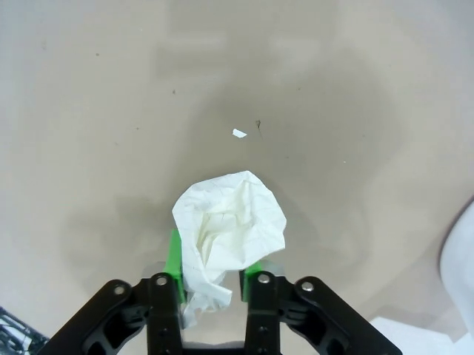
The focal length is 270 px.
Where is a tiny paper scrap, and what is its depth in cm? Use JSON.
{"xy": [235, 132], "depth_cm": 13.0}
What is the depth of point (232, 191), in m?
0.13
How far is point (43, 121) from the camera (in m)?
0.13
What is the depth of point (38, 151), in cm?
13.5
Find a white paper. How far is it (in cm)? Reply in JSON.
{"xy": [231, 221], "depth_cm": 12.3}
